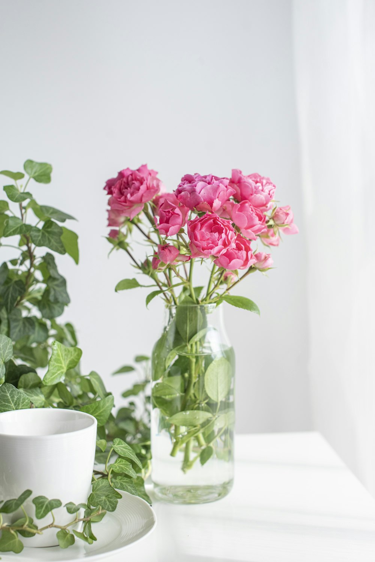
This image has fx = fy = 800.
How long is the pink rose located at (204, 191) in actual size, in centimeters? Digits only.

4.6

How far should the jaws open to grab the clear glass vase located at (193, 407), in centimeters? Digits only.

7.0

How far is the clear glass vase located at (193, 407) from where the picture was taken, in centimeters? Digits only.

68.3

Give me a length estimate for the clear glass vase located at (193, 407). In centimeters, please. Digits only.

17.1

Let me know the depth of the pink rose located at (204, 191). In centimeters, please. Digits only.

62.3

